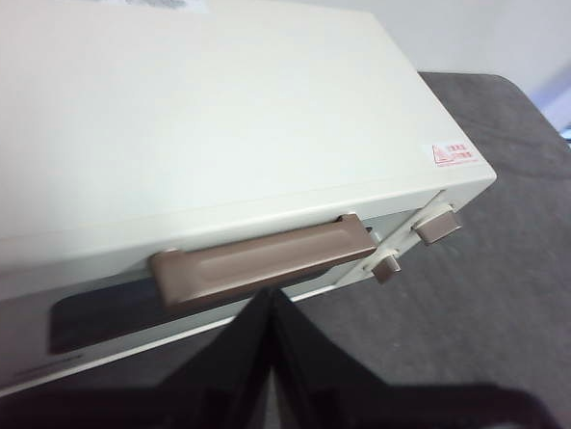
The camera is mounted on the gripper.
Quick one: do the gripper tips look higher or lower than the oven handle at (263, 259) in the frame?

lower

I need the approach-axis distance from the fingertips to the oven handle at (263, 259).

approx. 10.3 cm

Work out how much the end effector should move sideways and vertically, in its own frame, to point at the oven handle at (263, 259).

left: 0.5 cm / down: 3.2 cm

